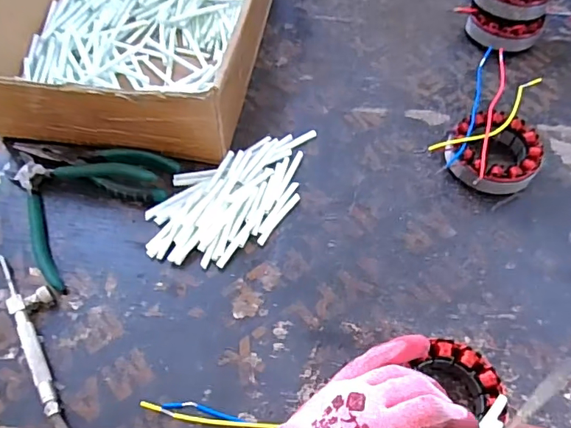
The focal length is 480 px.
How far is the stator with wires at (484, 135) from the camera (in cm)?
49.1
